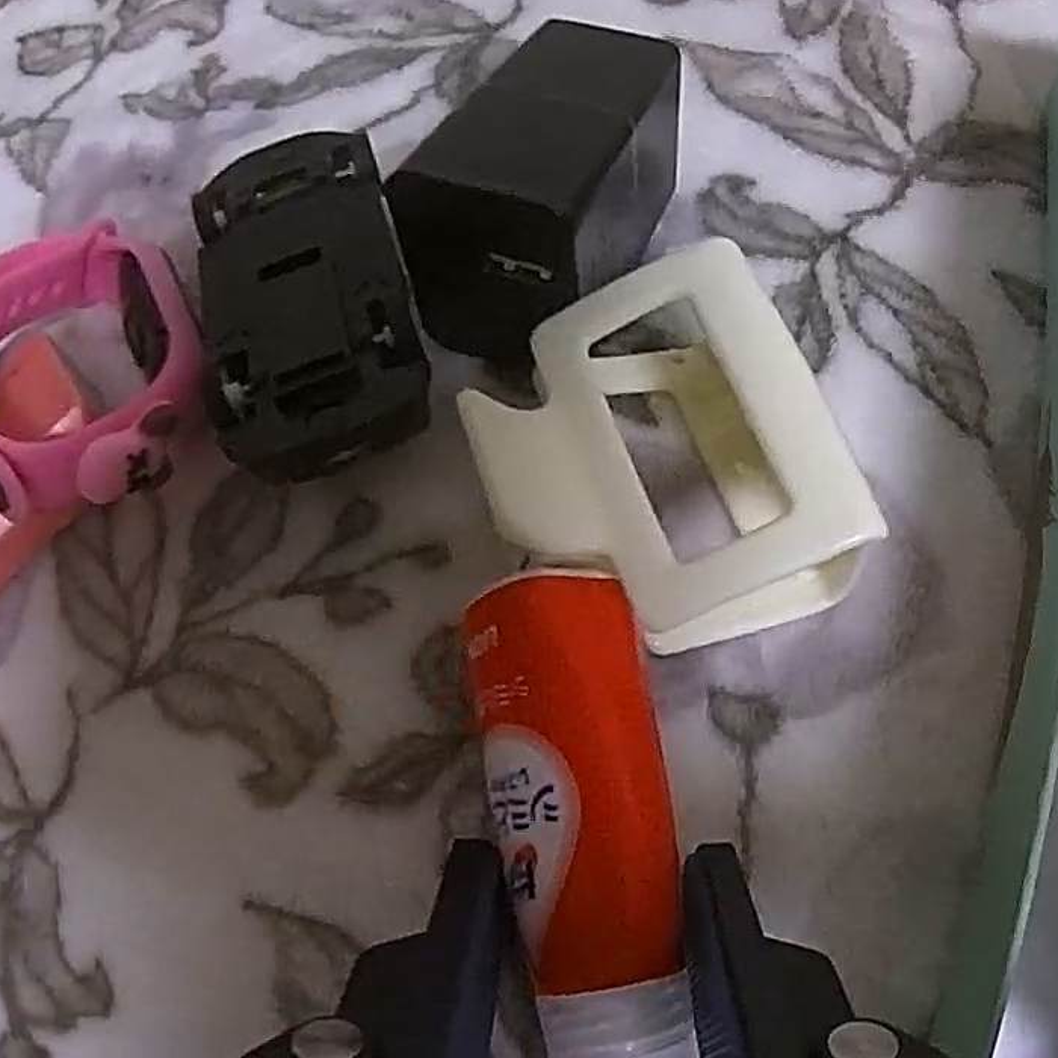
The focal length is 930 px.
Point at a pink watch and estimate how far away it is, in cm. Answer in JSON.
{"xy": [58, 375], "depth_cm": 13.8}
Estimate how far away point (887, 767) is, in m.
0.128
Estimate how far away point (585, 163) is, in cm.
12.0
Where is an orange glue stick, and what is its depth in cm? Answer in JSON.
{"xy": [566, 723], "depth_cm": 11.2}
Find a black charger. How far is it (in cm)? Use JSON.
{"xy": [549, 195], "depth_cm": 11.7}
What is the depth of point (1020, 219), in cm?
16.0
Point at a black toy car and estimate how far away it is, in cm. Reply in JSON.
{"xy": [303, 322], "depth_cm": 13.0}
